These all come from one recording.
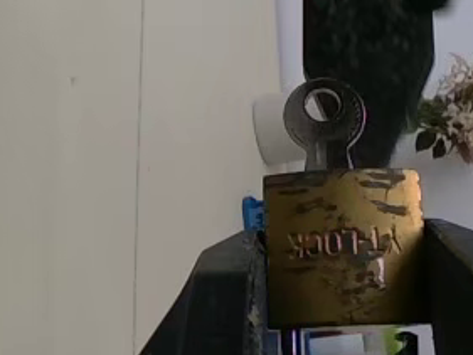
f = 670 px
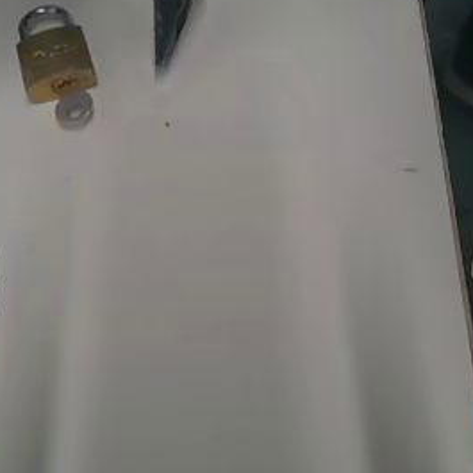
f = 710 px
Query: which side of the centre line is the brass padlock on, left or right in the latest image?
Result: Left.
